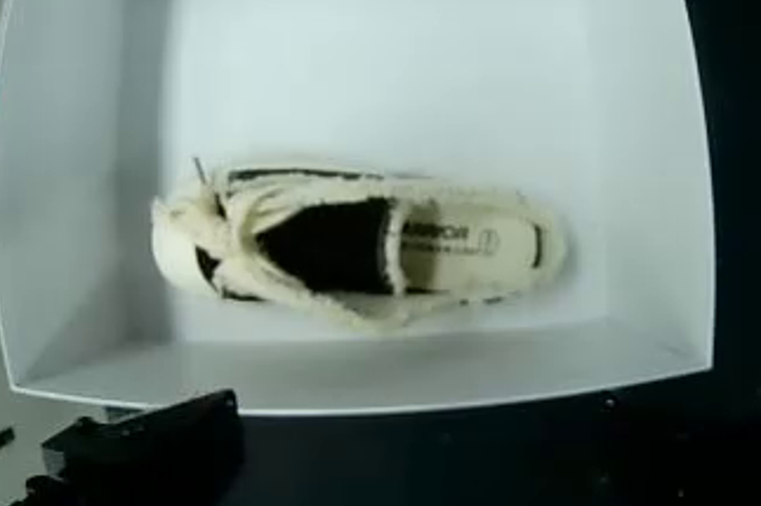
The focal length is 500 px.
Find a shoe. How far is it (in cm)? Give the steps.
Pixel: (347, 248)
Opposite edges: (350, 326), (363, 174)
Size in the image = √((363 - 350)² + (326 - 174)²) = 153 px
Real size ≈ 8.3 cm
Depth = focal length × real size / size in the image = 500 × 8.3 / 153 = 27.1 cm
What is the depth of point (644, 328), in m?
0.28
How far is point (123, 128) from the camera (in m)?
0.34
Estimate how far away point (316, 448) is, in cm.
34.4
